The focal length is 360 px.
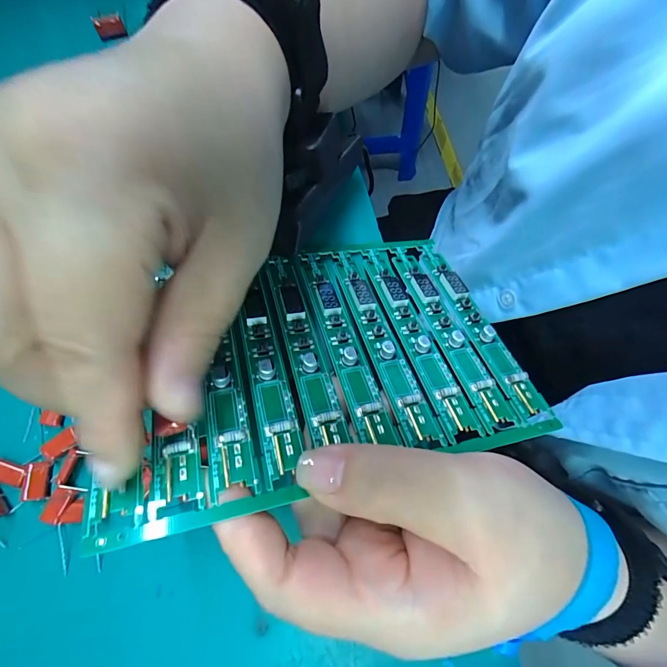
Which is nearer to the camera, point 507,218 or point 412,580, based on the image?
point 412,580

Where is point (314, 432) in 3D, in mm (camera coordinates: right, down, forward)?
(-7, 35, 126)

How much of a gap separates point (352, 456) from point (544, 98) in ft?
0.596

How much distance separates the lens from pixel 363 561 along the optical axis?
99 mm

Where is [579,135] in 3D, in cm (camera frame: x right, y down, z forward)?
(10.9, -8.7, 16.1)

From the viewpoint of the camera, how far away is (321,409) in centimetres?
13.2

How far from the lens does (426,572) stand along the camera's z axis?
98mm

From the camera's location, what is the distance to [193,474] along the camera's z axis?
11.2cm

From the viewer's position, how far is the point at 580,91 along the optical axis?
15.7 centimetres

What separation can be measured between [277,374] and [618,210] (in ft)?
0.523

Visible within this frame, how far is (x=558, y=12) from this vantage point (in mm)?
165

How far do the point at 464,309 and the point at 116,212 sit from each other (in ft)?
0.489

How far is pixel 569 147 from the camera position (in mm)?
164

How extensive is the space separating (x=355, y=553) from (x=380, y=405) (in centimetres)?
4.9

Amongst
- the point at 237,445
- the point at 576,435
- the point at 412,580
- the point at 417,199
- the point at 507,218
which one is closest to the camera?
the point at 412,580

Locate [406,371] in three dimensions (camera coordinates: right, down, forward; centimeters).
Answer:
(3.0, 1.6, 14.8)

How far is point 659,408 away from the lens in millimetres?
139

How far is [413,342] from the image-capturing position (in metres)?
0.159

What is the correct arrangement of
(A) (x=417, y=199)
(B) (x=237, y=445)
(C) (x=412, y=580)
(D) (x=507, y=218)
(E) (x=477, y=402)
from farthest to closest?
(A) (x=417, y=199) > (D) (x=507, y=218) > (E) (x=477, y=402) > (B) (x=237, y=445) > (C) (x=412, y=580)

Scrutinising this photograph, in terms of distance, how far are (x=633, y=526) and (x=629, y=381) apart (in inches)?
2.34

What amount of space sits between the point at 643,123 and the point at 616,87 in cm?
2.6

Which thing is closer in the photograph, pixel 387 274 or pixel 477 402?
pixel 477 402

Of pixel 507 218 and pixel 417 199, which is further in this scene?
pixel 417 199
